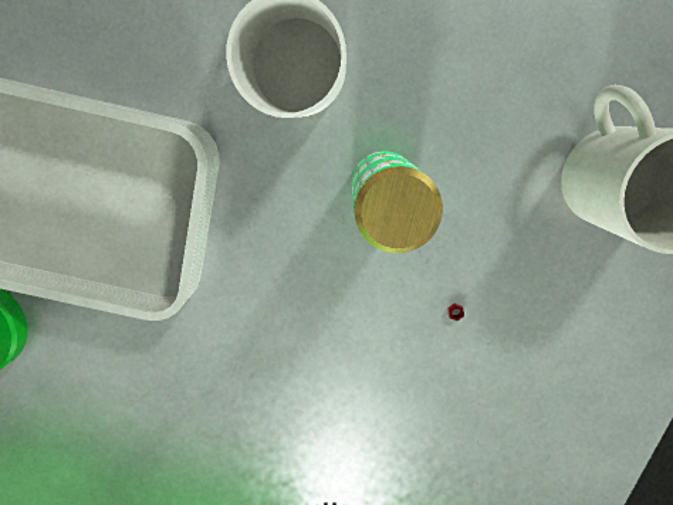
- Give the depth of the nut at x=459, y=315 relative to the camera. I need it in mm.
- Roughly 473 mm.
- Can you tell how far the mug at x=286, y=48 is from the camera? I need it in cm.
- Its depth is about 42.0 cm.
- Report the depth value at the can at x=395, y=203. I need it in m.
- 0.318 m from the camera.
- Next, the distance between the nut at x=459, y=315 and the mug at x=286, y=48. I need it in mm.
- About 265 mm, straight-line.
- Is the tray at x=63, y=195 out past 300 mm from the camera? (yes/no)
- Yes
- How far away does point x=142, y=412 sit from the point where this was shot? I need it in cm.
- Point x=142, y=412 sits about 50.7 cm away.
